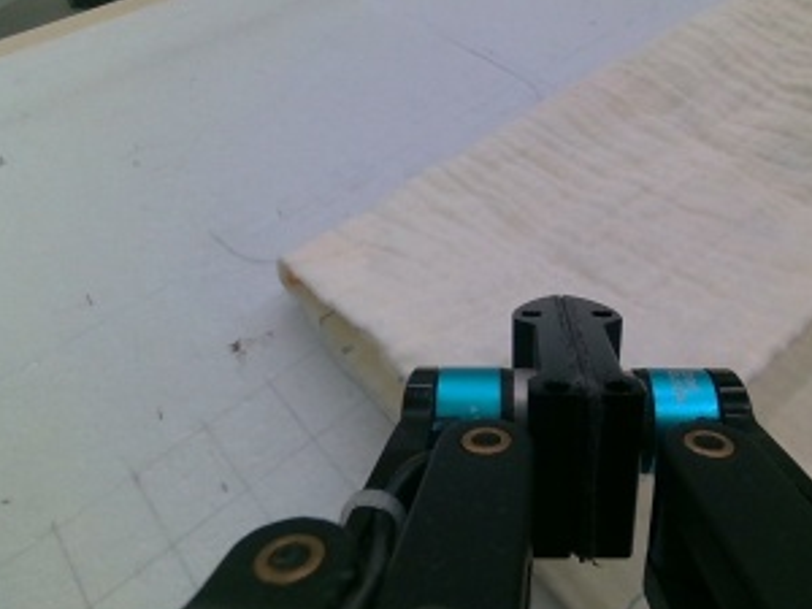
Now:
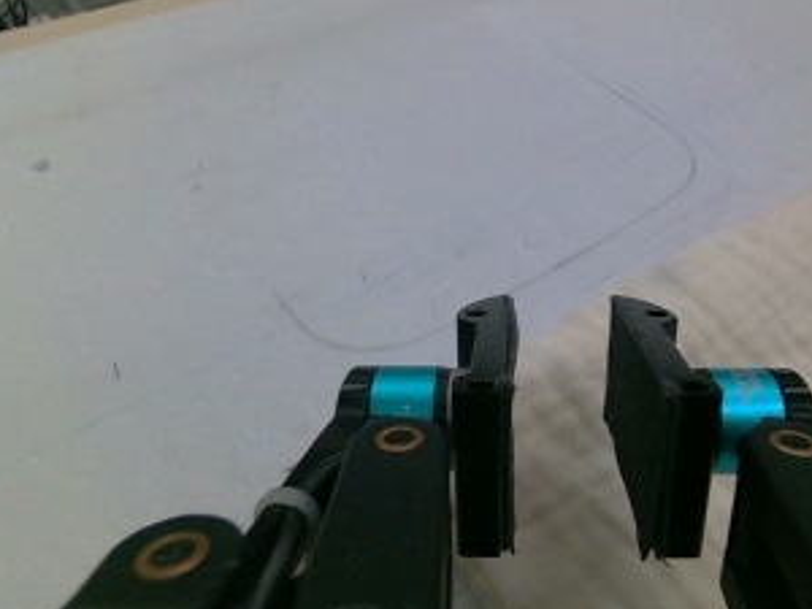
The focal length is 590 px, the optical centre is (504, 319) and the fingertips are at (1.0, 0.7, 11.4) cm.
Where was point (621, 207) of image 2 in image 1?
[481, 139]
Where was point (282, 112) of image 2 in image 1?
[201, 99]
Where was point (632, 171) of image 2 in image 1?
[490, 112]
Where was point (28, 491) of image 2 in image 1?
[35, 384]
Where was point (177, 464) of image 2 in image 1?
[147, 353]
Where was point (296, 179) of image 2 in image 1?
[218, 149]
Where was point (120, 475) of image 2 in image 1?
[104, 365]
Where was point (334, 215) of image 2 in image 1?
[251, 171]
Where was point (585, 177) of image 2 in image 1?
[453, 121]
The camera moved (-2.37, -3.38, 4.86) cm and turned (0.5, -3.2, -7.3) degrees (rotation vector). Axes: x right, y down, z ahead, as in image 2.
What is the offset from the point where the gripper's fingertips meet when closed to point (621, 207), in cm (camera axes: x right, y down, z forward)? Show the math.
Same point in image 1: (481, 139)
Lens distortion: small
With the camera's turn undone = (481, 139) rotated by (-0.5, 3.2, 7.3) degrees = (537, 145)
Parallax in x = 537 - 621 = -84 px
Pixels from centre = 537 - 504 = 33 px
Depth = (focal length * move right - pixels from centre * move ahead) / parallax = (590 * (-2.37) - 33 * 4.86) / (-84) = (-1398.3 - 160.38) / (-84) = -1558.68 / (-84) = 18.6 cm
Right of the camera = (x - centre x) * depth / focal length = (621 - 504) * 18.6 / 590 = 3.7 cm
Down from the camera = (y - centre y) * depth / focal length = (207 - 319) * 18.6 / 590 = -3.5 cm
From the fingertips = (right, down, depth) - fingertips = (3.7, -3.5, 18.6) - (1.0, 0.7, 11.4) = (2.7, -4.2, 7.2) cm
Would closing now pinch that exact spot? no
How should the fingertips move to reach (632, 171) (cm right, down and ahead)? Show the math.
Same point in image 1: (490, 112)
Lens distortion: small
With the camera's turn undone = (490, 112) rotated by (-0.5, 3.2, 7.3) degrees = (549, 119)
Parallax in x = 549 - 632 = -83 px
Pixels from centre = 549 - 504 = 45 px
Depth = (focal length * move right - pixels from centre * move ahead) / parallax = (590 * (-2.37) - 45 * 4.86) / (-83) = (-1398.3 - 218.7) / (-83) = -1617 / (-83) = 19.5 cm
Right of the camera = (x - centre x) * depth / focal length = (632 - 504) * 19.5 / 590 = 4.2 cm
Down from the camera = (y - centre y) * depth / focal length = (171 - 319) * 19.5 / 590 = -4.9 cm
From the fingertips = (right, down, depth) - fingertips = (4.2, -4.9, 19.5) - (1.0, 0.7, 11.4) = (3.2, -5.6, 8.1) cm
Would closing now pinch that exact spot? no
